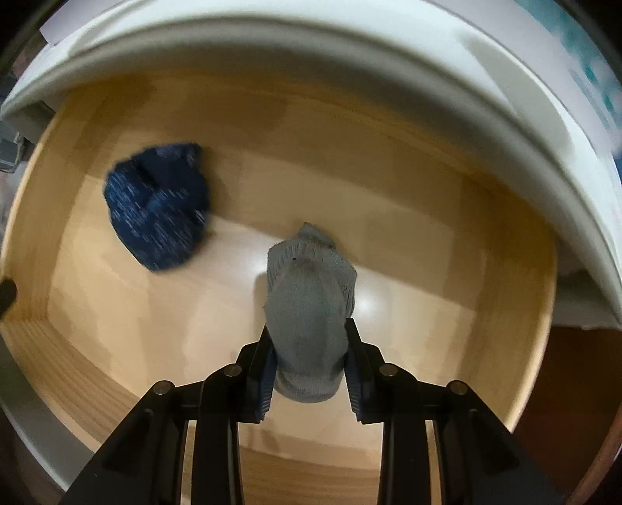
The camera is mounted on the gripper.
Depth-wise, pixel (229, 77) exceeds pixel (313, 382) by 7.1 centimetres.
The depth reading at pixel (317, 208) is 16.6 centimetres.
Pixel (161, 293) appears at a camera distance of 15.2 centimetres.
